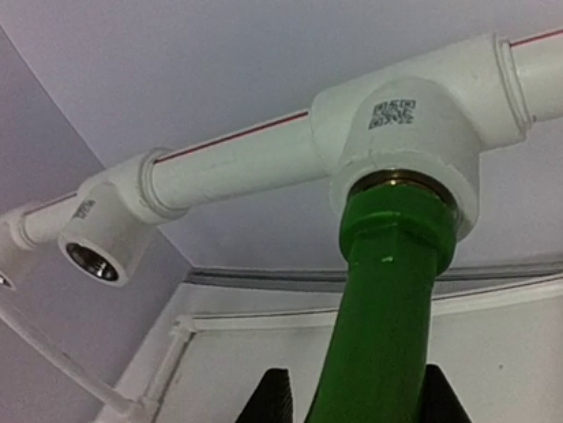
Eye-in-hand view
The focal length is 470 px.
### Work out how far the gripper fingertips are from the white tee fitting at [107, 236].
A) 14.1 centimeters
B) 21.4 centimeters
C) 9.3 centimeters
A) 14.1 centimeters

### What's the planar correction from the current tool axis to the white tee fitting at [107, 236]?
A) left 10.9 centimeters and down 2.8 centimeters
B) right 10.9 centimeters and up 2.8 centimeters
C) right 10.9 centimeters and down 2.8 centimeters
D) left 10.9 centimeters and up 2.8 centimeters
A) left 10.9 centimeters and down 2.8 centimeters

